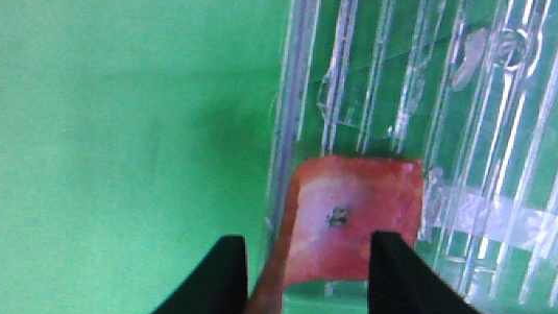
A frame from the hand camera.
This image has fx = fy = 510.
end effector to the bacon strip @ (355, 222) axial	4 cm
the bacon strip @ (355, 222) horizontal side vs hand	right
